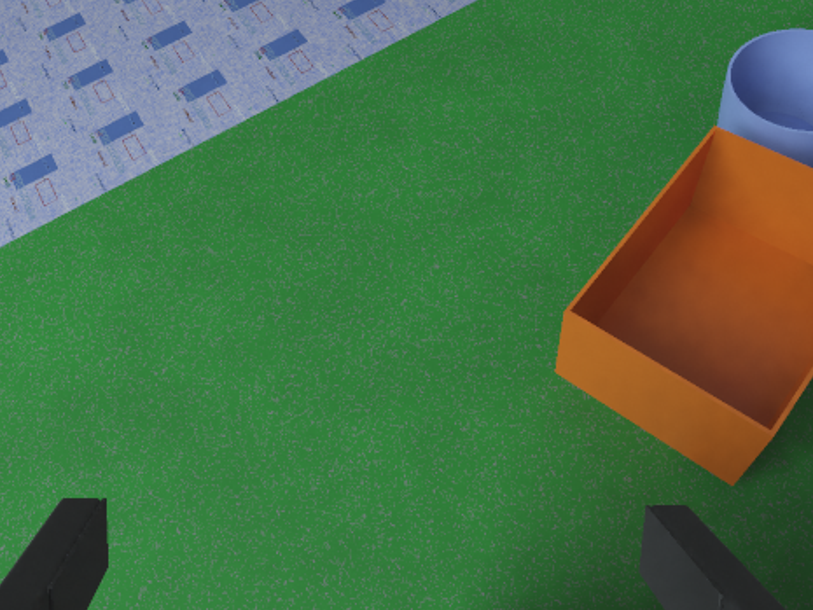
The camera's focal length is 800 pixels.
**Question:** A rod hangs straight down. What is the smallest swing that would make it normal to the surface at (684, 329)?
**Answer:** 0 deg

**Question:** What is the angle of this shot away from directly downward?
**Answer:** 30 deg

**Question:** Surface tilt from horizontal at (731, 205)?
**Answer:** 90 deg

